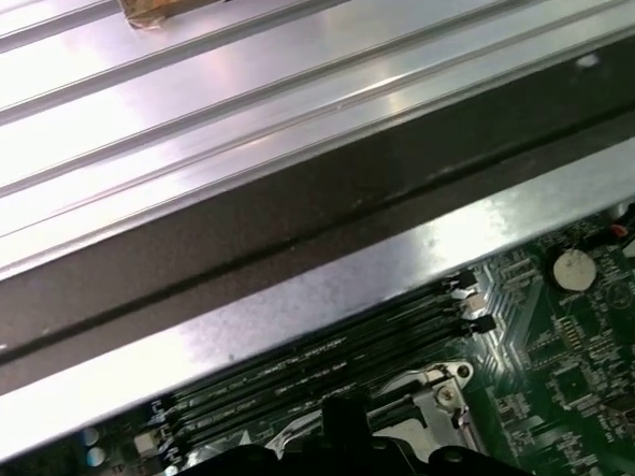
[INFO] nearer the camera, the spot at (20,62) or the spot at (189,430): spot at (189,430)
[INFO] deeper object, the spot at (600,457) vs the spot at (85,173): spot at (85,173)
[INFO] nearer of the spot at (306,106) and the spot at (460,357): spot at (460,357)
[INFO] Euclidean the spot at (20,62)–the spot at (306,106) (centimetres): 15.7
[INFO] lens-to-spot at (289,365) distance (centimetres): 19.1
